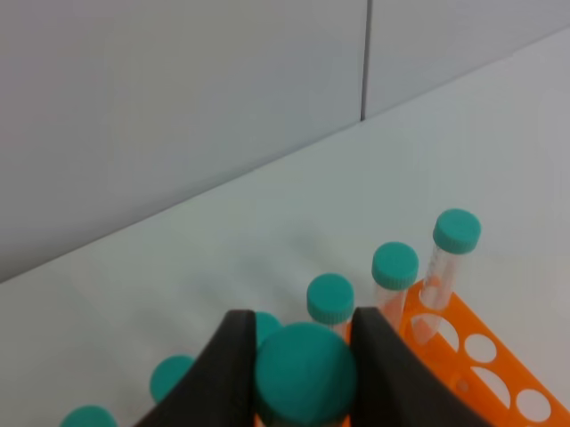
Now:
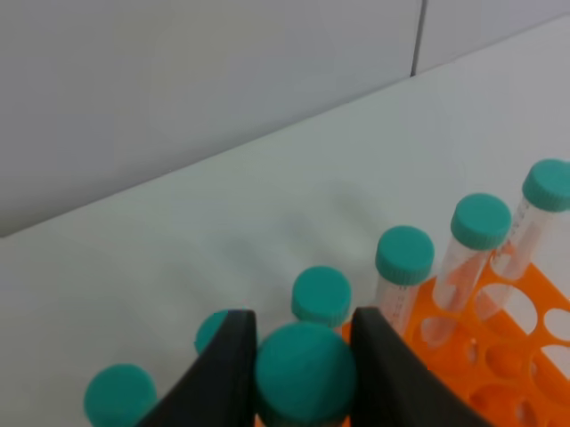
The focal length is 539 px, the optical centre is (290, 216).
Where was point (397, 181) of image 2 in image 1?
[346, 220]
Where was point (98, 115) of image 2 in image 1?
[68, 175]
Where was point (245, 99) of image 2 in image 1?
[205, 151]
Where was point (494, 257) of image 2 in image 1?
[421, 290]
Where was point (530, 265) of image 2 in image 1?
[452, 295]
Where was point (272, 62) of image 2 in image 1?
[227, 118]
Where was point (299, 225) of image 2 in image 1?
[257, 265]
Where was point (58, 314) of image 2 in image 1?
[36, 360]
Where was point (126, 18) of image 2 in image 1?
[89, 92]
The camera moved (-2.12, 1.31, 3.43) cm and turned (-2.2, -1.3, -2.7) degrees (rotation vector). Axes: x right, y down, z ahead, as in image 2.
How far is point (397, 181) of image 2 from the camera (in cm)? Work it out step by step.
In image 1: (346, 220)
Lens distortion: small
Without the rotation = (346, 220) rotated by (2.2, 1.3, 2.7) degrees = (359, 202)
Disparity in x = 359 − 397 = -38 px
Pixels from centre = 359 − 290 = 69 px
Depth = (focal length × move right − pixels from centre × move ahead) / disparity = (539 × (-2.12) − 69 × 3.43) / (-38) = (-1142.68 − 236.67) / (-38) = -1379.35 / (-38) = 36.3 cm
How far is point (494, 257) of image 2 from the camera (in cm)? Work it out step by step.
In image 1: (421, 290)
Lens distortion: small
Without the rotation = (421, 290) rotated by (2.2, 1.3, 2.7) degrees = (430, 276)
Disparity in x = 430 − 494 = -64 px
Pixels from centre = 430 − 290 = 140 px
Depth = (focal length × move right − pixels from centre × move ahead) / disparity = (539 × (-2.12) − 140 × 3.43) / (-64) = (-1142.68 − 480.2) / (-64) = -1622.88 / (-64) = 25.4 cm
